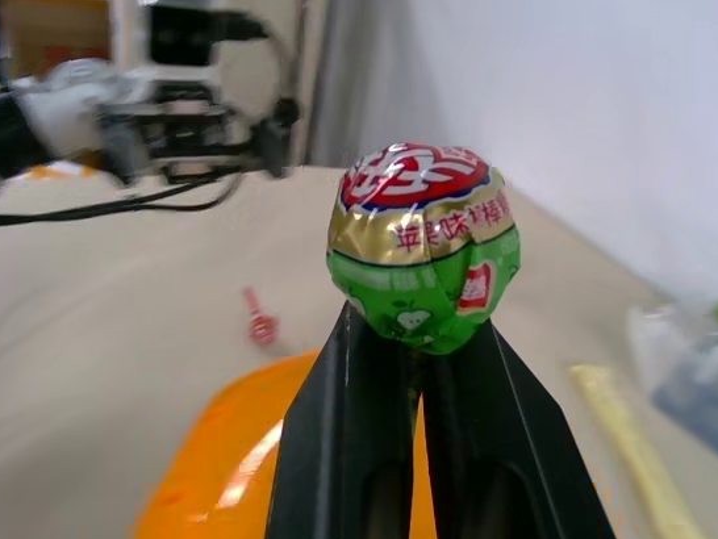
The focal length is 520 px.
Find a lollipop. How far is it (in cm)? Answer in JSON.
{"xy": [422, 234], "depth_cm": 6.3}
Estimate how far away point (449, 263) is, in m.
0.063
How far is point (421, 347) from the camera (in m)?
0.070
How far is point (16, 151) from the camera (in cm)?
32.7
